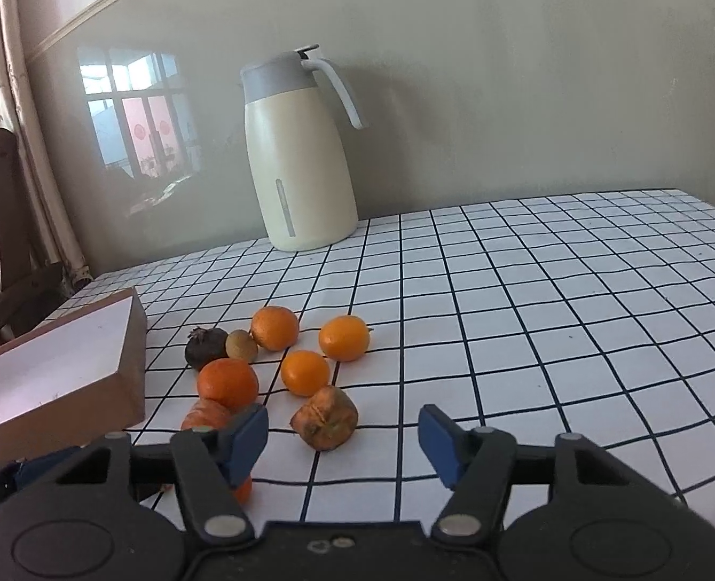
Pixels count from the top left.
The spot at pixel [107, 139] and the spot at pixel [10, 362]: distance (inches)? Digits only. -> 18.6
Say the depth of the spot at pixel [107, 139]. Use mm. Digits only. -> 623
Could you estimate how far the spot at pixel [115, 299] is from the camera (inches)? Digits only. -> 16.2
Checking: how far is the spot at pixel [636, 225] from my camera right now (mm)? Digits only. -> 414
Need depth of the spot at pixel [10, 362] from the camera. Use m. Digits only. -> 0.356
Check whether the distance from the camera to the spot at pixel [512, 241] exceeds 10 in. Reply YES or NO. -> YES
